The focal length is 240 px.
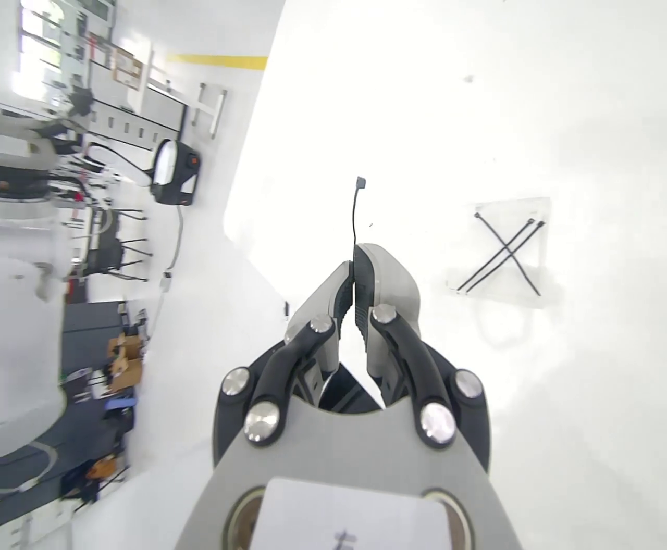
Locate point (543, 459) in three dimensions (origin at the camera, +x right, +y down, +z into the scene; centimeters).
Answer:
(17.4, 18.5, 21.3)

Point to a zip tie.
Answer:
[360,183]

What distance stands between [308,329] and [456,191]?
256mm

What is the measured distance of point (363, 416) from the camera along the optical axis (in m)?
0.060

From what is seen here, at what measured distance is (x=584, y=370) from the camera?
200 mm

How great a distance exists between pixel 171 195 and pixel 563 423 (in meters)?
3.207

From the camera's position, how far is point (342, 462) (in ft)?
0.172

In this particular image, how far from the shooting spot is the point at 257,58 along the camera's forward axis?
1983 mm

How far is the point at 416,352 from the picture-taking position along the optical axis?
7.4 centimetres

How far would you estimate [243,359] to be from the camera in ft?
6.077

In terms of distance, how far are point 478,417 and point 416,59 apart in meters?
0.400

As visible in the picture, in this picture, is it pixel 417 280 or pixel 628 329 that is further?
pixel 417 280

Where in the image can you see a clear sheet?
(469, 245)

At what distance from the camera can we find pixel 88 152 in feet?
6.894

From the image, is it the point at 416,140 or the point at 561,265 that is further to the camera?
the point at 416,140

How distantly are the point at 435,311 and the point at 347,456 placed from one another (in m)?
0.250

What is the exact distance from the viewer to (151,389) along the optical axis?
3.199 m

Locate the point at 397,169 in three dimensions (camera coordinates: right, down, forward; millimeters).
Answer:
(61, -122, 322)

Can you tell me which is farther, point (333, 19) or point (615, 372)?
point (333, 19)
